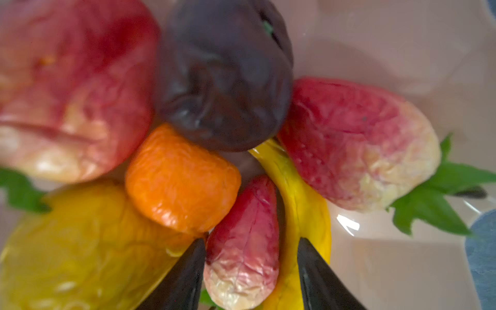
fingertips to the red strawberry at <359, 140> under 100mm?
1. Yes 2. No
1
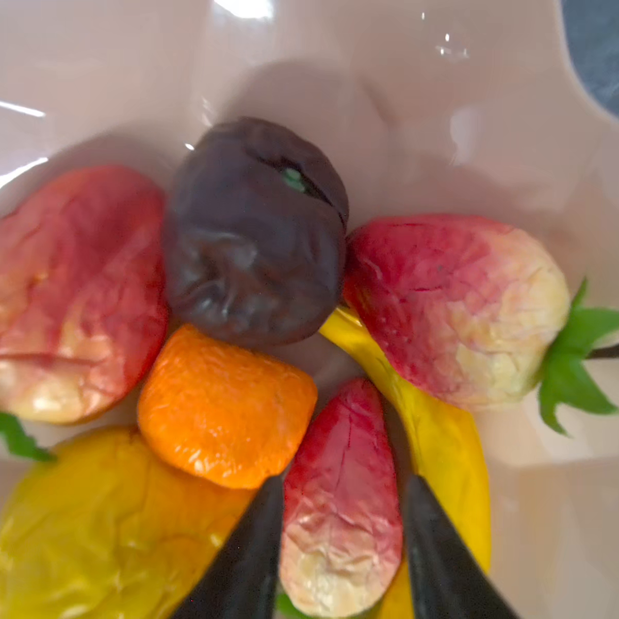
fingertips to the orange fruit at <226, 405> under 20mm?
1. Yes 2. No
2
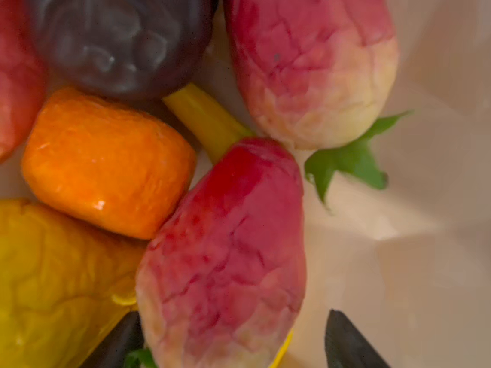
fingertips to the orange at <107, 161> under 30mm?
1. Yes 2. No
2
